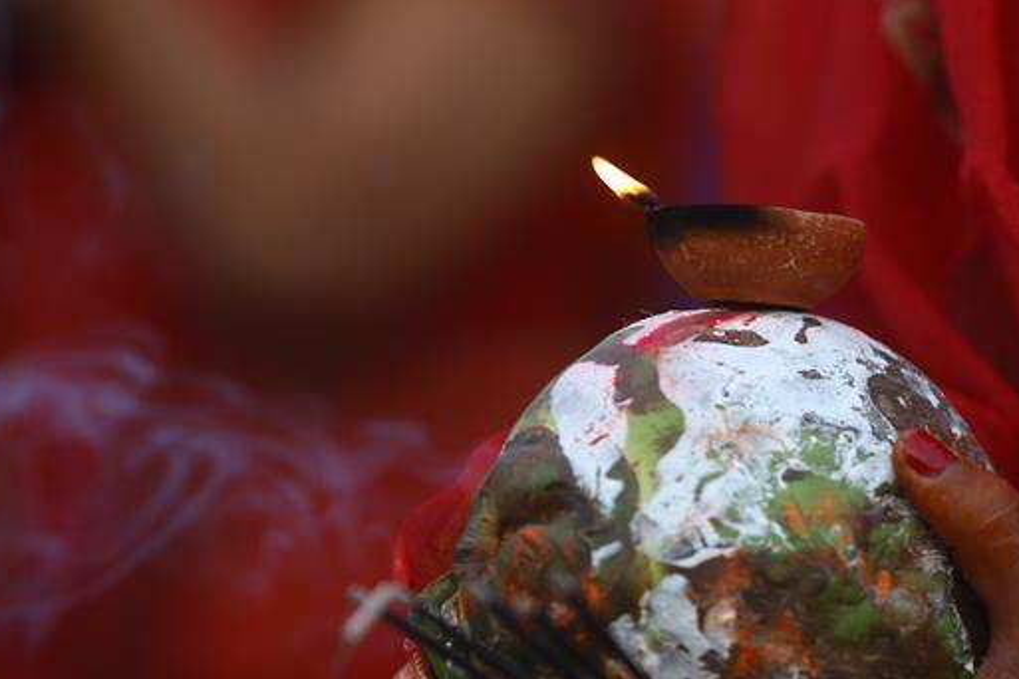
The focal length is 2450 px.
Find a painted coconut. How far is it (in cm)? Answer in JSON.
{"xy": [739, 527], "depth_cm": 46.1}
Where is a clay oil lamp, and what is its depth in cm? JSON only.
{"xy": [745, 247], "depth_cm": 49.7}
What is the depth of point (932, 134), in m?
0.62
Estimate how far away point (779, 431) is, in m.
0.47
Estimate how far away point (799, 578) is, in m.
0.46
